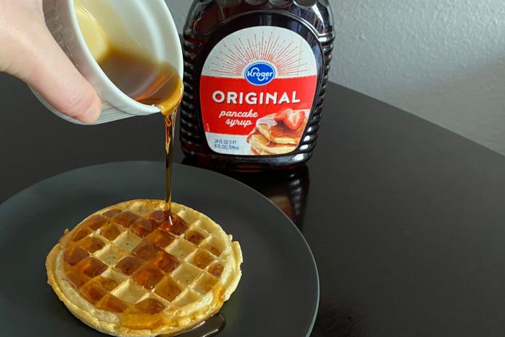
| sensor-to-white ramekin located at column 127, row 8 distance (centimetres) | 41.1 |
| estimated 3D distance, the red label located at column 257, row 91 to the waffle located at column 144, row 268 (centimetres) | 12.8 |
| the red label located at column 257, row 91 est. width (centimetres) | 7.0 |
